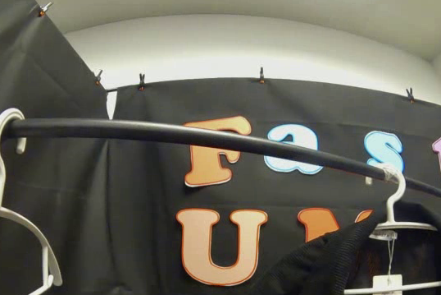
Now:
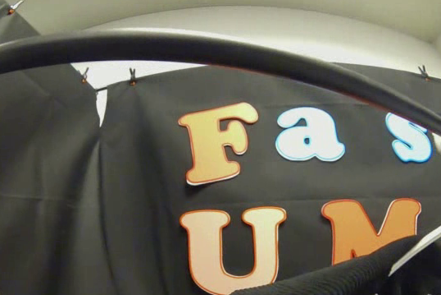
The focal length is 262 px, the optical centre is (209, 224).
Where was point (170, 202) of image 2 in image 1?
[168, 200]
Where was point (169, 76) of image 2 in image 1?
[175, 85]
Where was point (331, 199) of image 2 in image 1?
[307, 207]
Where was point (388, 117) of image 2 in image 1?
[367, 138]
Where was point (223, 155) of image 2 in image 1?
[218, 162]
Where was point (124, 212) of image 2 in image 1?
[126, 206]
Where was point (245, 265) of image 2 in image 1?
[229, 258]
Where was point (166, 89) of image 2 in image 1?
[172, 97]
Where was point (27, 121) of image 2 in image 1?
hidden
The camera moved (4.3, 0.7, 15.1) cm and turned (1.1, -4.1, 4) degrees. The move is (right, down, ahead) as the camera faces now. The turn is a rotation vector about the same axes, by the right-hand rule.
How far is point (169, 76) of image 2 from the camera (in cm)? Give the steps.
Match in image 1: (175, 85)
Lens distortion: too large to triangulate
Depth ~ 110.8 cm
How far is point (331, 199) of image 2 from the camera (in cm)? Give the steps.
Match in image 1: (307, 207)
Lens distortion: too large to triangulate
Depth ~ 82.2 cm
